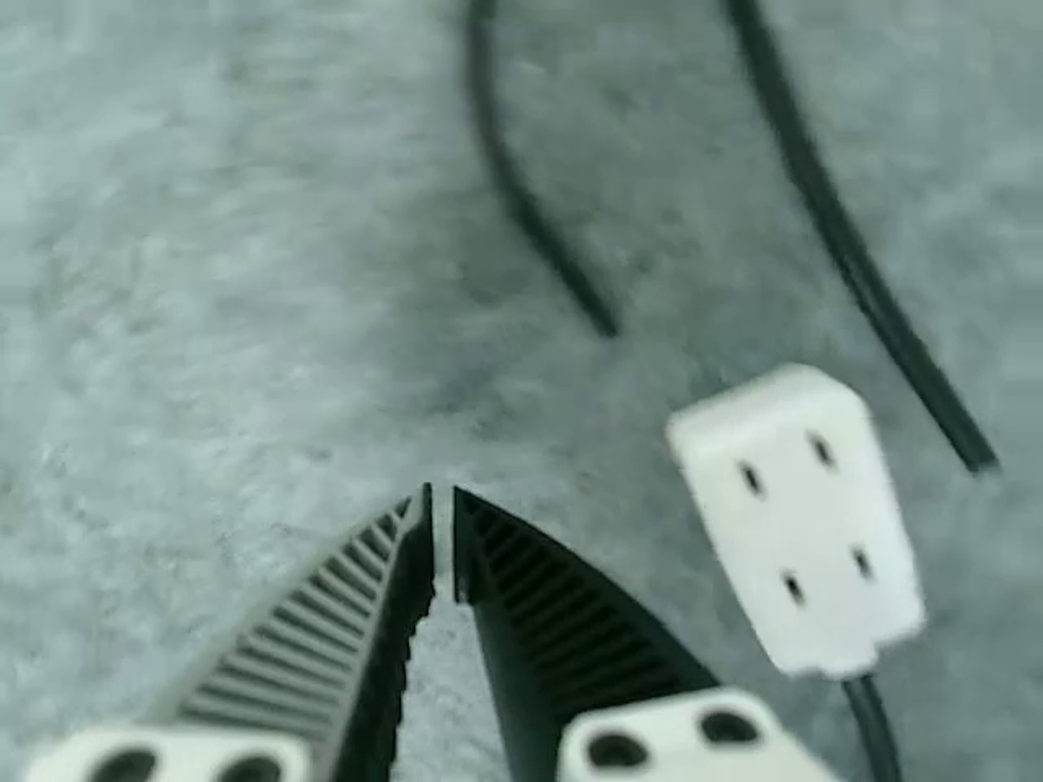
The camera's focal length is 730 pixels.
The width across the white outlet socket works out to 30 millimetres.
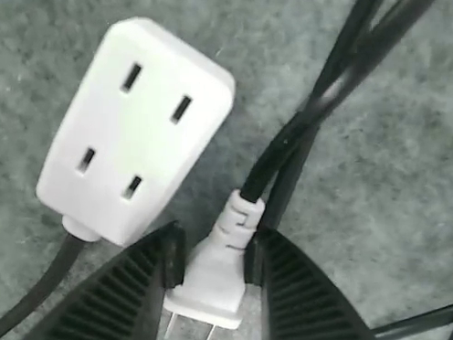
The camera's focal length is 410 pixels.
The width across the white outlet block works out to 30 millimetres.
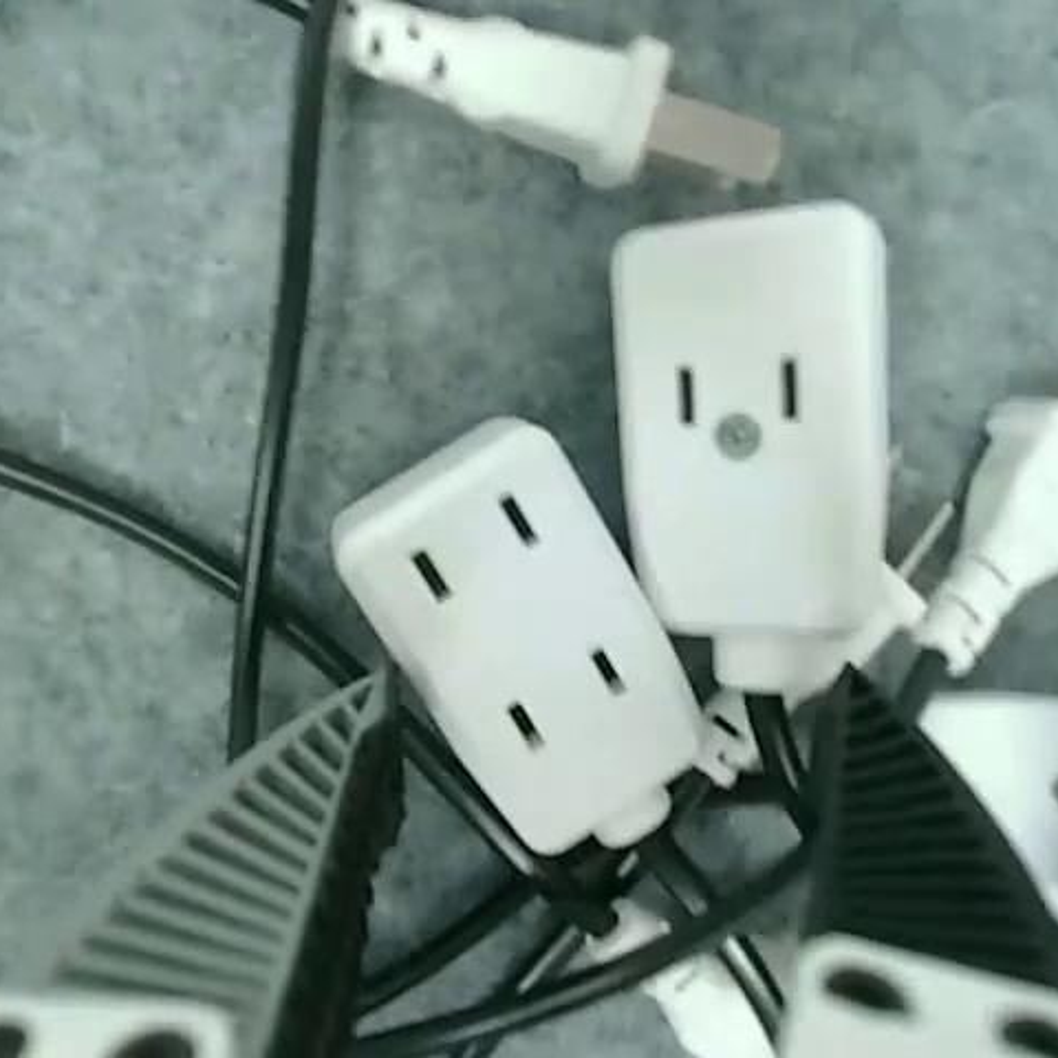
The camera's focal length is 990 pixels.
The width across the socket block works out to 30 millimetres.
